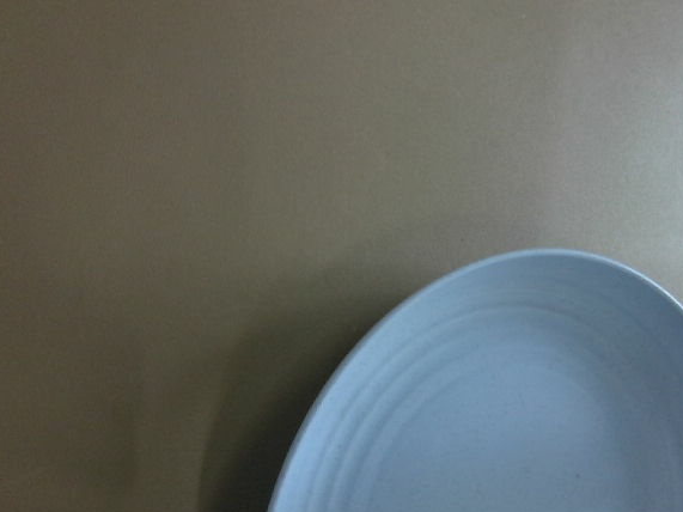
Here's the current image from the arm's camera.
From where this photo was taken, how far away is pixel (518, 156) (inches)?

9.5 in

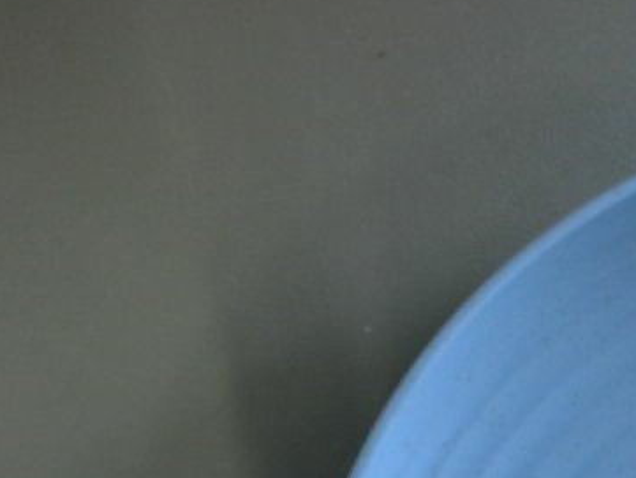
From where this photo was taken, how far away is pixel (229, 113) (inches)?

6.8 in

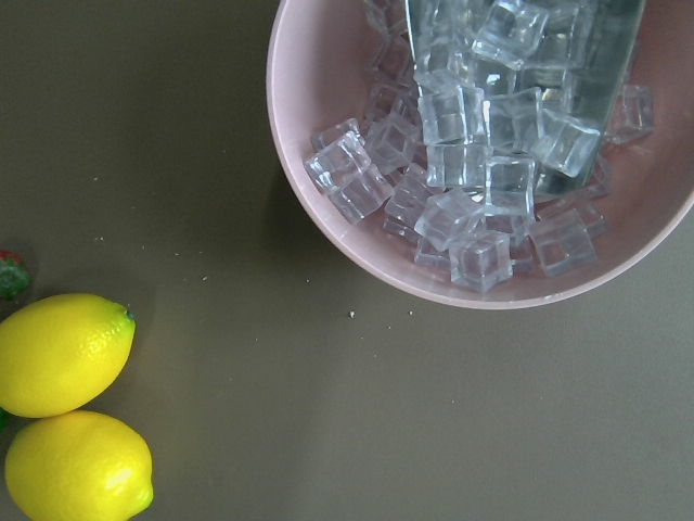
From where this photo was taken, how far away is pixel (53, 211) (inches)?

13.3 in

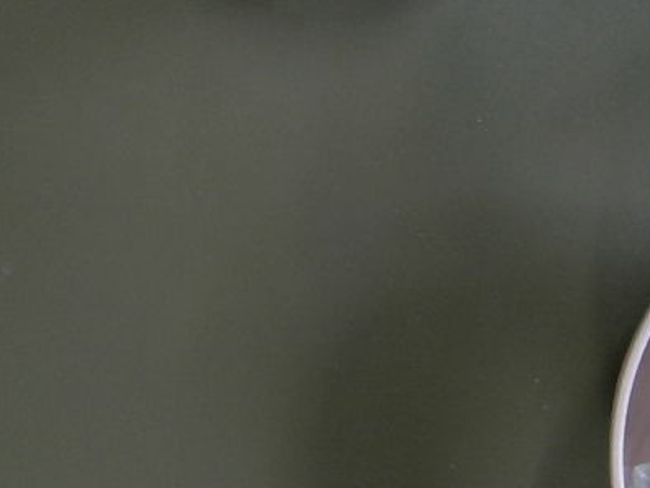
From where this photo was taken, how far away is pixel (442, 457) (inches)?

13.4 in

